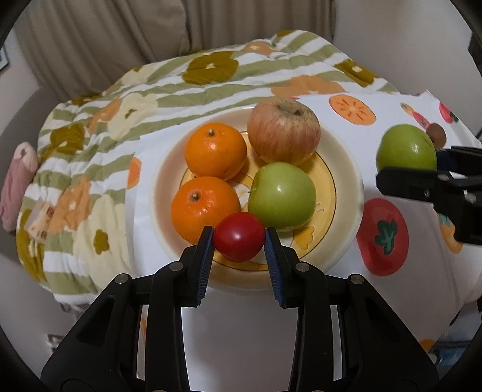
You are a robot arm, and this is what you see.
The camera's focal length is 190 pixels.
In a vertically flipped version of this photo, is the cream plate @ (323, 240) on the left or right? Right.
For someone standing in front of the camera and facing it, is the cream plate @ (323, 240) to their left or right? Left.
